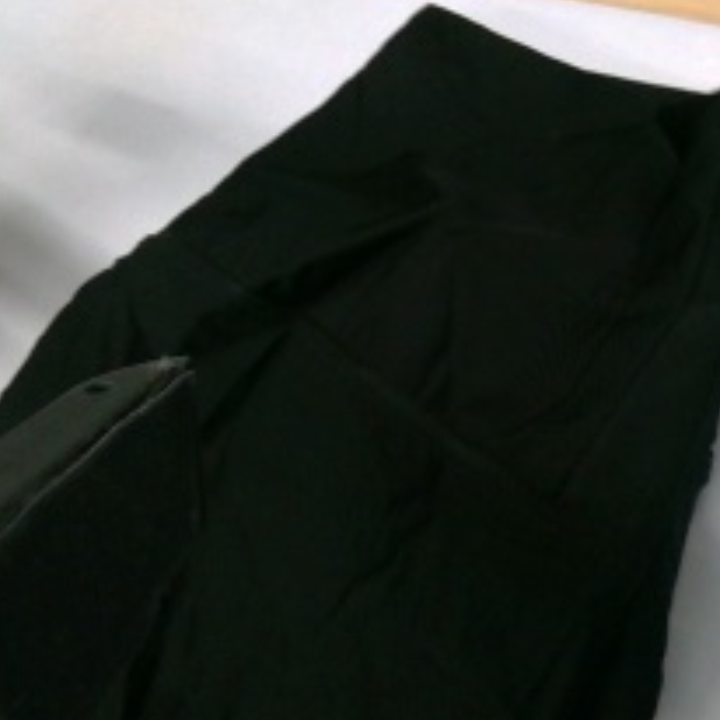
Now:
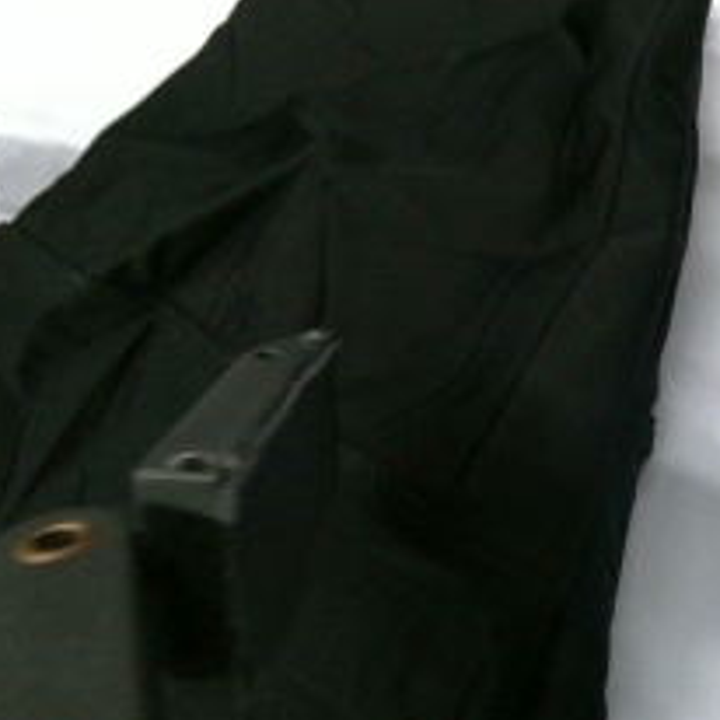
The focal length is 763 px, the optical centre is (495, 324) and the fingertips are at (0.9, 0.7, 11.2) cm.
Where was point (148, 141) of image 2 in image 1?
[285, 175]
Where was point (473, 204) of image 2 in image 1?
[577, 263]
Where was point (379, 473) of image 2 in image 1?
[498, 471]
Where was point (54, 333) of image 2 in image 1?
[207, 331]
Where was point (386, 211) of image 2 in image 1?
[504, 261]
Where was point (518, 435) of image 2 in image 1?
[613, 452]
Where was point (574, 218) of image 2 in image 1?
[663, 286]
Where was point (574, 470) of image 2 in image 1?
[654, 485]
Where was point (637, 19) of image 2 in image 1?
out of view
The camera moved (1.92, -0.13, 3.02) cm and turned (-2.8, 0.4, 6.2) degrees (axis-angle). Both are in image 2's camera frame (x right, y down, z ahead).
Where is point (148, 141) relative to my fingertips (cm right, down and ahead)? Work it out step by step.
Match in image 1: (285, 175)
Lens distortion: small
With the camera's turn undone = (285, 175) rotated by (2.8, -0.4, -6.2) degrees = (260, 160)
Disparity in x = 260 - 148 = 112 px
Pixels from centre = 260 - 495 = -235 px
Depth = (focal length * move right - pixels from centre * move ahead) / disparity = (763 * 1.92 - (-235) * 3.02) / 112 = (1464.96 - (-709.7)) / 112 = 2174.66 / 112 = 19.4 cm
Right of the camera = (x - centre x) * depth / focal length = (148 - 495) * 19.4 / 763 = -8.8 cm
Down from the camera = (y - centre y) * depth / focal length = (141 - 324) * 19.4 / 763 = -4.7 cm
From the fingertips = (right, down, depth) - fingertips = (-8.8, -4.7, 19.4) - (0.9, 0.7, 11.2) = (-9.7, -5.4, 8.2) cm
Between the fingers? no
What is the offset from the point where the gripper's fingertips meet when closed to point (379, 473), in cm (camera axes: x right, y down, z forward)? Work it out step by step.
Match in image 1: (498, 471)
Lens distortion: small
With the camera's turn undone = (498, 471) rotated by (2.8, -0.4, -6.2) degrees = (506, 432)
Disparity in x = 506 - 379 = 127 px
Pixels from centre = 506 - 495 = 11 px
Depth = (focal length * move right - pixels from centre * move ahead) / disparity = (763 * 1.92 - 11 * 3.02) / 127 = (1464.96 - 33.22) / 127 = 1431.74 / 127 = 11.3 cm
Right of the camera = (x - centre x) * depth / focal length = (379 - 495) * 11.3 / 763 = -1.7 cm
Down from the camera = (y - centre y) * depth / focal length = (473 - 324) * 11.3 / 763 = 2.2 cm
From the fingertips = (right, down, depth) - fingertips = (-1.7, 2.2, 11.3) - (0.9, 0.7, 11.2) = (-2.6, 1.5, 0.1) cm
Between the fingers? maybe
